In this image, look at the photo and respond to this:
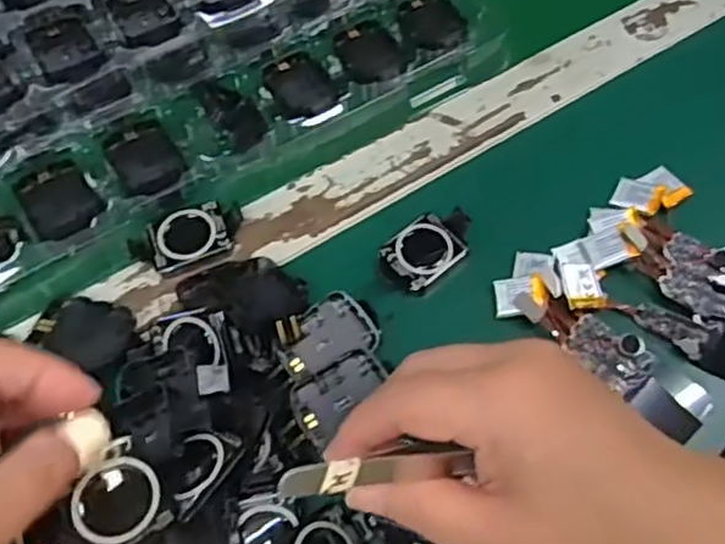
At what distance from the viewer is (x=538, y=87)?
425 mm

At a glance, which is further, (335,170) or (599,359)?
(335,170)

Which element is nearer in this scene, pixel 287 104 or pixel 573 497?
pixel 573 497

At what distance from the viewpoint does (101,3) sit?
425mm

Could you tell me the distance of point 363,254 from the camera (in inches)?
14.78

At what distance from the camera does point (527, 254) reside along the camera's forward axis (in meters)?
0.37

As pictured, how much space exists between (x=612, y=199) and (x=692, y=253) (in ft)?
0.17

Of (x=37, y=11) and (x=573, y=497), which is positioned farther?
(x=37, y=11)

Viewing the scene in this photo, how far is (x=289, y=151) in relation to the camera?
40.9 centimetres

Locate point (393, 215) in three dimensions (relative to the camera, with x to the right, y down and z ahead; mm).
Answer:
(18, -31, 387)

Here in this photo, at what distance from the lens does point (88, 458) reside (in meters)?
0.26

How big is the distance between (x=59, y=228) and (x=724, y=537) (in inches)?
12.98

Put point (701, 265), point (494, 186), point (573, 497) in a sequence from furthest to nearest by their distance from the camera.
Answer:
1. point (494, 186)
2. point (701, 265)
3. point (573, 497)

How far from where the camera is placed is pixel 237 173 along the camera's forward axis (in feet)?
1.31

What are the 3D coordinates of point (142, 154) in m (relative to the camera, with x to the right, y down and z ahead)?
(-0.115, -0.064, 0.404)

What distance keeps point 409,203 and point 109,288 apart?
154 mm

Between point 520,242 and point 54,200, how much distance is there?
0.24 metres

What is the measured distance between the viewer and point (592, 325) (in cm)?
34.8

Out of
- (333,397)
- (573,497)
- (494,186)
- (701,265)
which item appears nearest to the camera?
(573,497)

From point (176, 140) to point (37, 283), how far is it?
0.10 meters

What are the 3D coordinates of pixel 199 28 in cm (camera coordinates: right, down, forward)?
(-9.1, -13.9, 42.2)

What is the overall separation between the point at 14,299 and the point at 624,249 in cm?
30.1

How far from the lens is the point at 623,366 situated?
33.7 centimetres
